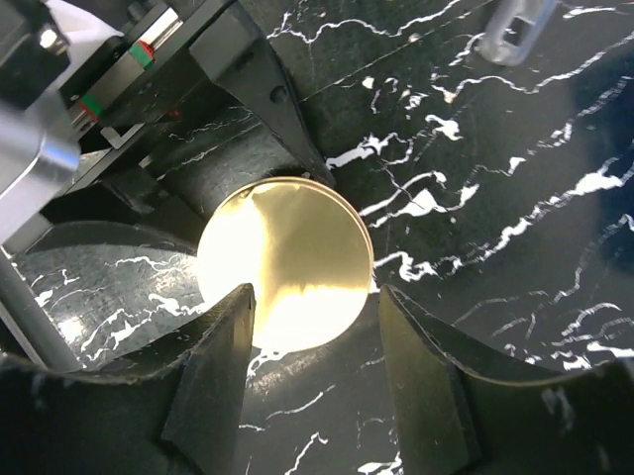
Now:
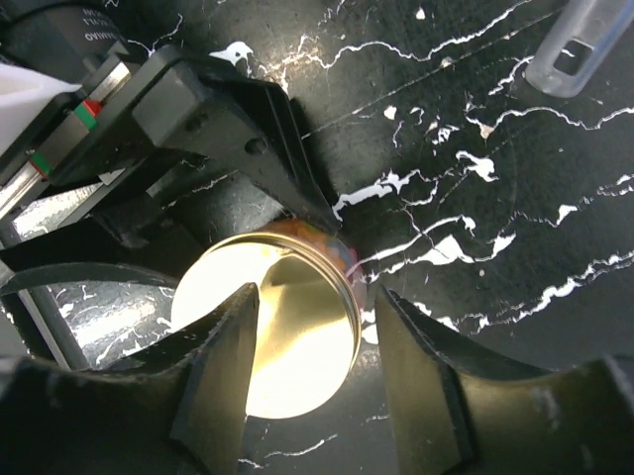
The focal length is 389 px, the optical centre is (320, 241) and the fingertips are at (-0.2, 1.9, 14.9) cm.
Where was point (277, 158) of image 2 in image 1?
[294, 108]
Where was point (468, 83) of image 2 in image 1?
[432, 56]
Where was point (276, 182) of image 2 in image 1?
[290, 132]
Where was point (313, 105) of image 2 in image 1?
[299, 76]
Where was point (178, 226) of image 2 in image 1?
[174, 196]
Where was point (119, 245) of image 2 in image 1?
[130, 210]
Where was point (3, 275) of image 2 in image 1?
[40, 228]
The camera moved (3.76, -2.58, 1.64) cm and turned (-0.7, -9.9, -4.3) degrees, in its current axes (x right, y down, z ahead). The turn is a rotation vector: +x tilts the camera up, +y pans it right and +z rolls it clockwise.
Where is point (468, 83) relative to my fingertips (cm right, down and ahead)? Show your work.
In image 1: (432, 56)
Lens distortion: small
With the camera's turn undone = (432, 56) rotated by (0.7, 9.9, 4.3) degrees = (526, 49)
Shift in x = 526 - 468 = 58 px
Pixels from centre = 526 - 320 = 206 px
Depth = (focal length × move right - pixels from centre × move ahead) / shift = (389 × 3.76 - 206 × 1.64) / 58 = (1462.64 - 337.84) / 58 = 1124.8 / 58 = 19.4 cm
Right of the camera = (x - centre x) × depth / focal length = (468 - 320) × 19.4 / 389 = 7.4 cm
Down from the camera = (y - centre y) × depth / focal length = (83 - 241) × 19.4 / 389 = -7.9 cm
Offset = (right, down, depth) - fingertips = (7.4, -7.9, 19.4) - (-0.2, 1.9, 14.9) = (7.6, -9.8, 4.5) cm
If I closed now, would that point be between the fingertips? no
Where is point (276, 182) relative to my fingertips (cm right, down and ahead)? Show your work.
In image 1: (290, 132)
Lens distortion: small
With the camera's turn undone = (290, 132) rotated by (0.7, 9.9, 4.3) degrees = (366, 127)
Shift in x = 366 - 276 = 90 px
Pixels from centre = 366 - 320 = 46 px
Depth = (focal length × move right - pixels from centre × move ahead) / shift = (389 × 3.76 - 46 × 1.64) / 90 = (1462.64 - 75.44) / 90 = 1387.2 / 90 = 15.4 cm
Right of the camera = (x - centre x) × depth / focal length = (276 - 320) × 15.4 / 389 = -1.7 cm
Down from the camera = (y - centre y) × depth / focal length = (182 - 241) × 15.4 / 389 = -2.3 cm
Offset = (right, down, depth) - fingertips = (-1.7, -2.3, 15.4) - (-0.2, 1.9, 14.9) = (-1.5, -4.2, 0.5) cm
If I closed now, would that point be between the fingertips? no
